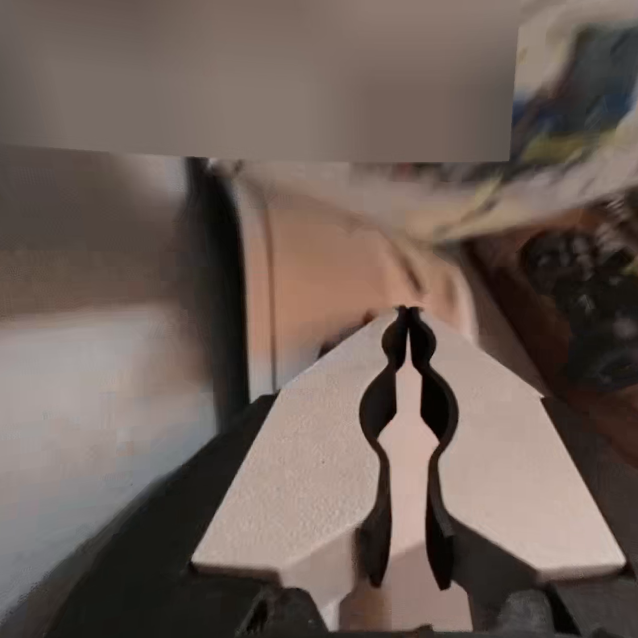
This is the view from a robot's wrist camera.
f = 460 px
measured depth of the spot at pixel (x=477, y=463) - 7.4 cm.
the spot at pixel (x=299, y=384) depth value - 10.0 cm.
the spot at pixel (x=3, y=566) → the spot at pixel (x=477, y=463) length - 9.4 cm.
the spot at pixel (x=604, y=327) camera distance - 21.2 cm.
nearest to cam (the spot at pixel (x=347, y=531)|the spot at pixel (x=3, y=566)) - The spot at pixel (x=347, y=531).
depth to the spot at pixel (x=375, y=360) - 10.5 cm.
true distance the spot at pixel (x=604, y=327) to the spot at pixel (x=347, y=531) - 20.6 cm.
